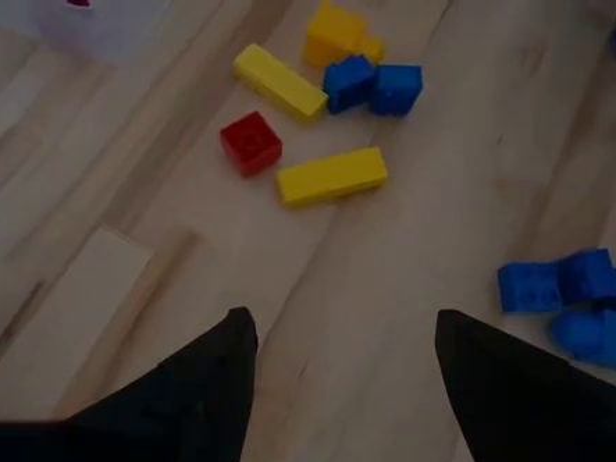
- Determine the physical width of the small red plastic cube located at (249, 142). (in millimeters) Number only.
= 34
